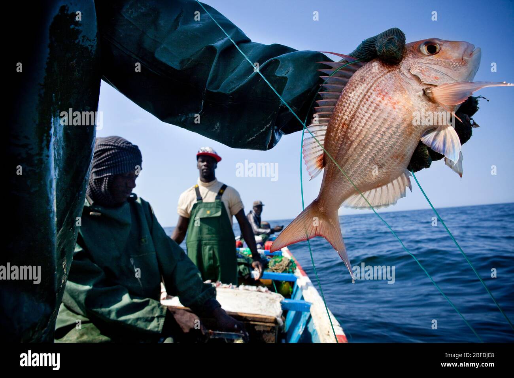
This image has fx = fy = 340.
Operator: ok so the green bib overall and the seated fisherman at (127, 261), which one is further away from the camera in this shot
[A] the green bib overall
[B] the seated fisherman
Robot: [A]
